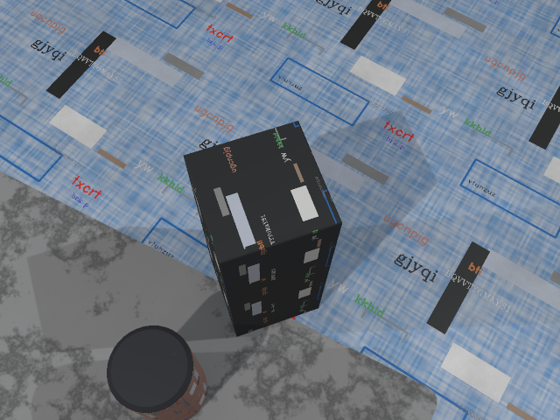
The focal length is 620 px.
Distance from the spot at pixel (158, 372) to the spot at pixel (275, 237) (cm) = 15
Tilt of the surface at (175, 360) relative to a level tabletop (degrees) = 0
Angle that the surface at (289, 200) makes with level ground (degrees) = 0
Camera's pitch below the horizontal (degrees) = 66
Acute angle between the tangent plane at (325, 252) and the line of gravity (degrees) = 0
